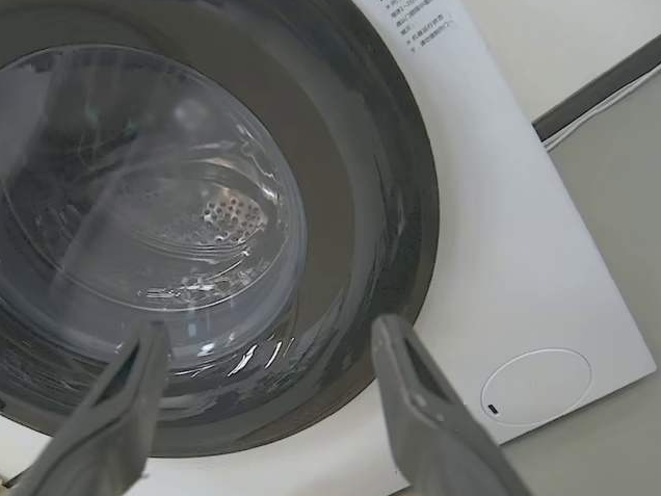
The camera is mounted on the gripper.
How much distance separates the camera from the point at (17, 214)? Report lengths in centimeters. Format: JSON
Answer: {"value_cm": 42.7}
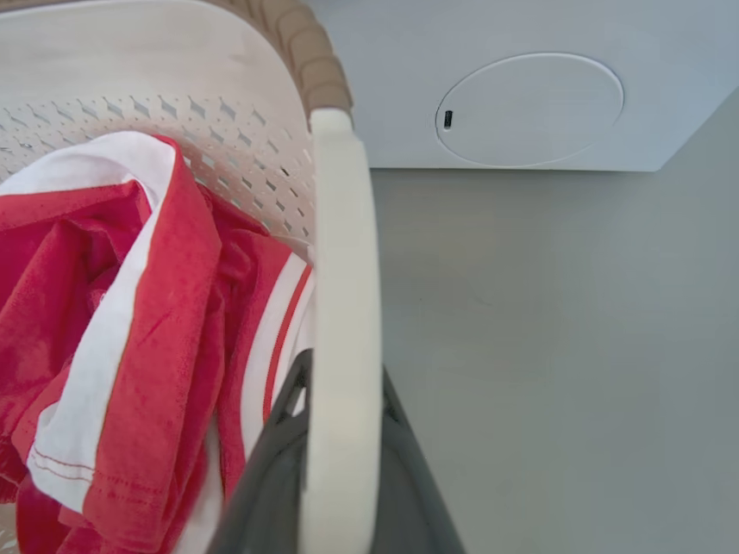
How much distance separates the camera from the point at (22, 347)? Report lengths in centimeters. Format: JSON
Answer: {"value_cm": 17.6}
